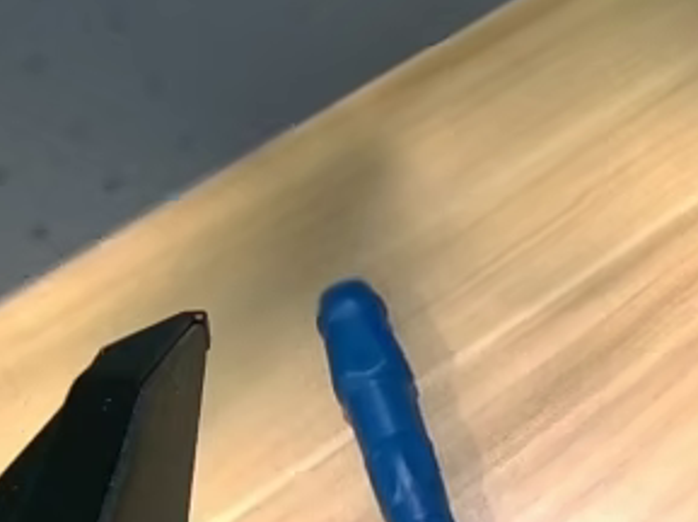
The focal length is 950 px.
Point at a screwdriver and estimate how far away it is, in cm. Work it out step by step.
Pixel: (394, 479)
Opposite edges: (380, 504), (442, 483)
Size in the image = sqrt((442 - 380)^2 + (504 - 483)^2) = 65 px
True size ≈ 1.6 cm
Depth = focal length * true size / size in the image = 950 * 1.6 / 65 = 23.4 cm
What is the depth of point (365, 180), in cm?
28.7
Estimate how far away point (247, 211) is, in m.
0.281
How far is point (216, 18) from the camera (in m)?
0.244
